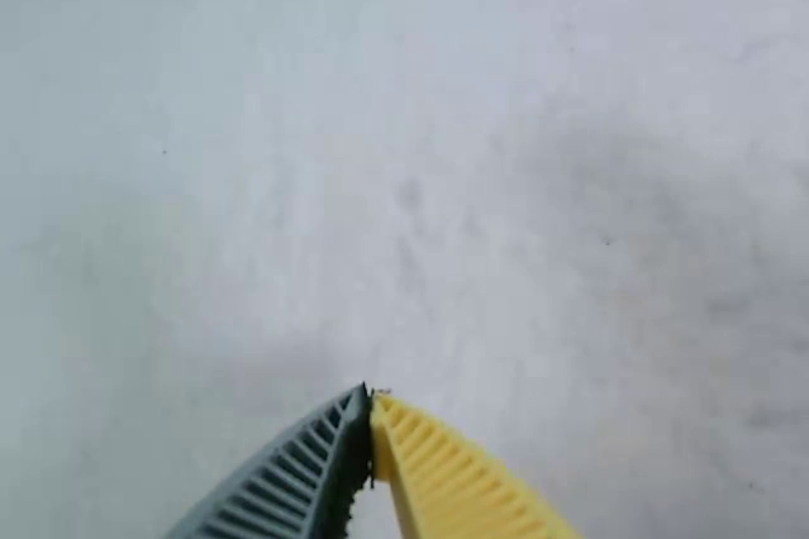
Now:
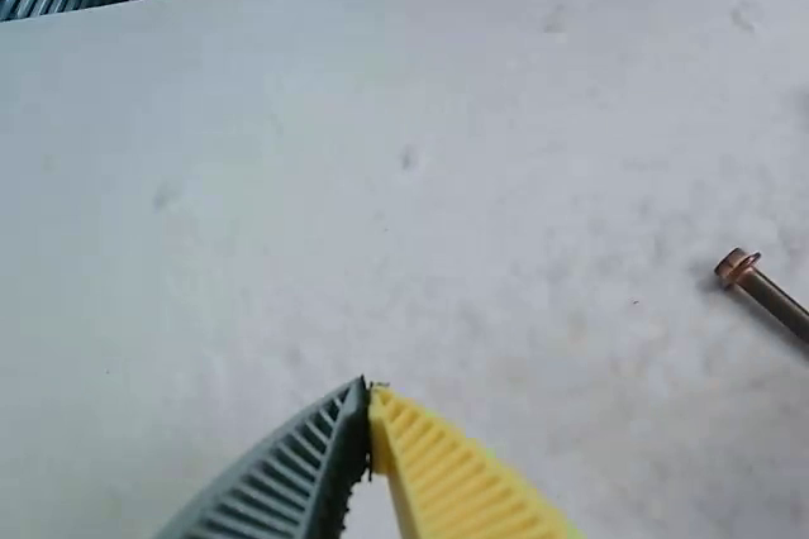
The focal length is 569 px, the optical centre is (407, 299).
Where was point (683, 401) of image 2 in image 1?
out of view
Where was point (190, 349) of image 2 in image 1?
[264, 126]
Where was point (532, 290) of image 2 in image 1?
[757, 164]
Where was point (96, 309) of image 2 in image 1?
[154, 42]
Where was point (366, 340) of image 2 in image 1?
[501, 175]
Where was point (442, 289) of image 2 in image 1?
[625, 130]
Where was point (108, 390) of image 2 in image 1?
[152, 151]
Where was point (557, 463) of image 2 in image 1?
[735, 412]
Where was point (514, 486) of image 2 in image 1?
on the gripper
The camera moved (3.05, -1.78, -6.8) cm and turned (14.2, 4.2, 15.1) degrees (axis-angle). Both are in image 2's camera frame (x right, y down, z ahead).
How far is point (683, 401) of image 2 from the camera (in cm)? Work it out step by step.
Same point in image 1: out of view, so can't triangulate
Depth by eye ≈ 22.8 cm
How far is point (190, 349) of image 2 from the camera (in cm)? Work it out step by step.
Same point in image 1: (264, 126)
Lens distortion: small
With the camera's turn undone = (264, 126) rotated by (-14.2, -4.2, -15.1) degrees = (203, 316)
Disparity in y = 316 - 349 = -33 px
Pixels from centre = 316 - 299 = 17 px
Depth = (focal length · move down - pixels from centre · move ahead) / disparity = (569 · (-1.78) - 17 · (-6.8)) / (-33) = (-1012.82 - (-115.6)) / (-33) = -897.22 / (-33) = 27.2 cm
